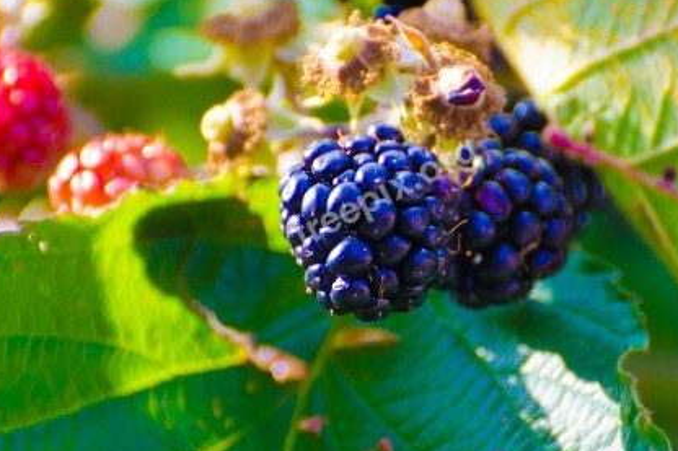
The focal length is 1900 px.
open gripper how much for the blackberry located at x=370, y=222 in centimeters?
1.8
What's the camera depth reading for the blackberry located at x=370, y=222 in centimeters?
19.1
